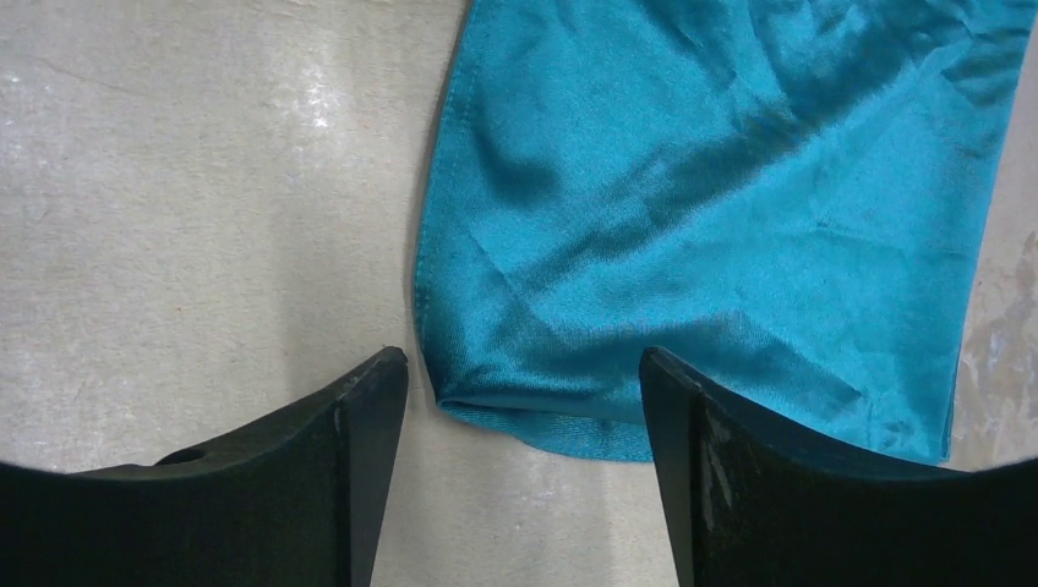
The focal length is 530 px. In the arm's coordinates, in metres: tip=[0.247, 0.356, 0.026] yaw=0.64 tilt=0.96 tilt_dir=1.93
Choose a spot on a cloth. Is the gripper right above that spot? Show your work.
Cloth: pixel (715, 159)
Where the gripper would land: (509, 353)
Error right in the image: about 0.080 m
Error up in the image: about 0.067 m
Image right, in the arm's axes = (cos(yaw), sin(yaw)) = (cos(0.64), sin(0.64)) = (0.802, 0.597)
Image up, in the arm's axes = (-sin(yaw), cos(yaw)) = (-0.597, 0.802)
Move = error right * image right + error up * image up = 0.080 * (0.802, 0.597) + 0.067 * (-0.597, 0.802) = (0.024, 0.101) m
Goal = tip + move = (0.247, 0.356) + (0.024, 0.101) = (0.271, 0.457) m
Distance to move = sqrt(0.024^2 + 0.101^2) = 0.104 m
Lined up (within 0.02 m)? 0.104 >= 0.02, so no
